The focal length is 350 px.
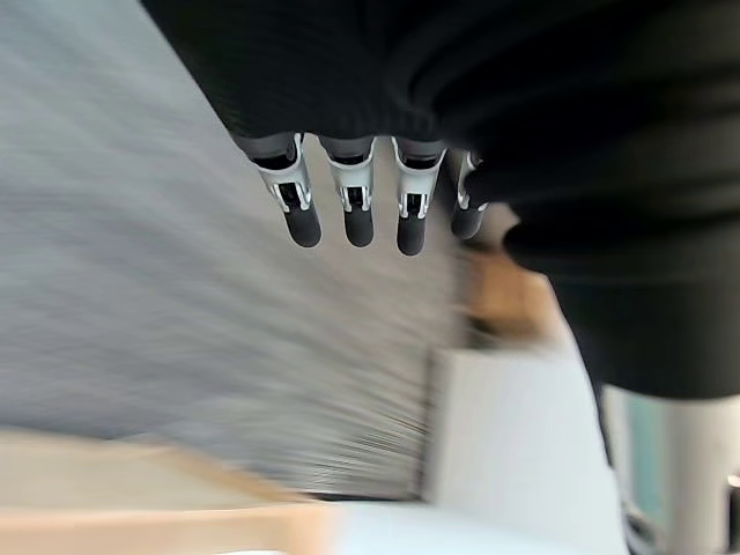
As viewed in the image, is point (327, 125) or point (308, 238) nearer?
point (327, 125)

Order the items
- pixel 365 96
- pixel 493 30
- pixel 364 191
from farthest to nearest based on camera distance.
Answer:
1. pixel 364 191
2. pixel 365 96
3. pixel 493 30

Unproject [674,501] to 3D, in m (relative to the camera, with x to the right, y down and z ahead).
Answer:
(0.076, 0.055, 0.090)

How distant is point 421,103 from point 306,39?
2.4 centimetres

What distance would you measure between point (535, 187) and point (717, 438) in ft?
0.234

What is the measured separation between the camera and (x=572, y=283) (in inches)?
2.84

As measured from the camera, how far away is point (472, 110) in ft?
0.200

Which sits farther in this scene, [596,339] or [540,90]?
[596,339]

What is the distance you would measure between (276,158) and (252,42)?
0.074m

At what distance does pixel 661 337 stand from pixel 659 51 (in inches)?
1.93

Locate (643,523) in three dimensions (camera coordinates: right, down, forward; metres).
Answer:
(0.074, 0.066, 0.097)

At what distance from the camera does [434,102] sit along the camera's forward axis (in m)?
0.067

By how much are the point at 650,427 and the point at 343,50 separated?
10.5 cm

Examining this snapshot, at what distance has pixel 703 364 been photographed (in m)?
0.067

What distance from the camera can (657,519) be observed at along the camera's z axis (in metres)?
0.094

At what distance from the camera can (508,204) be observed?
7.1 cm

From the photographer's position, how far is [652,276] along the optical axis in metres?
0.062

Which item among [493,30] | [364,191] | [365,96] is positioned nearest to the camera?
[493,30]

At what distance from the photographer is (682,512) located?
0.090 meters

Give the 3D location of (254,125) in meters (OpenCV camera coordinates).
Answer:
(-0.029, -0.038, 0.081)

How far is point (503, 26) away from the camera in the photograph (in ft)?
0.165

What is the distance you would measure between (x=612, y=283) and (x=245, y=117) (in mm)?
84

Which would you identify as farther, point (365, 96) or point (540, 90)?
point (365, 96)
